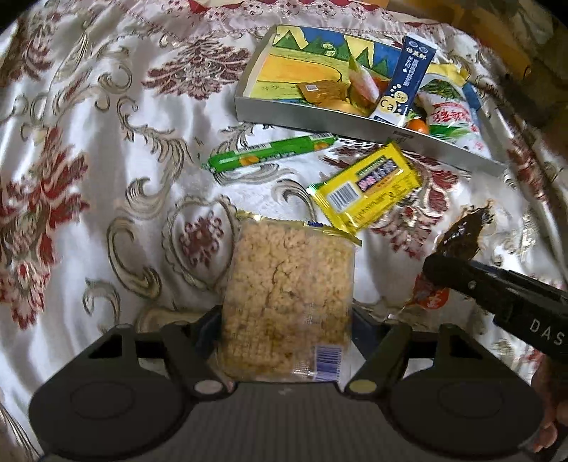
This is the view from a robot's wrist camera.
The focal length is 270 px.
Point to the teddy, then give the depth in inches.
I can't answer that: there isn't a teddy in the photo.
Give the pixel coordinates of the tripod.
There isn't a tripod in this view.
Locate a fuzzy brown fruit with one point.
I don't see a fuzzy brown fruit.
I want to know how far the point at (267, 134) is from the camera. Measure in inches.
The camera sees the point at (267, 134) at a depth of 10.5 inches.
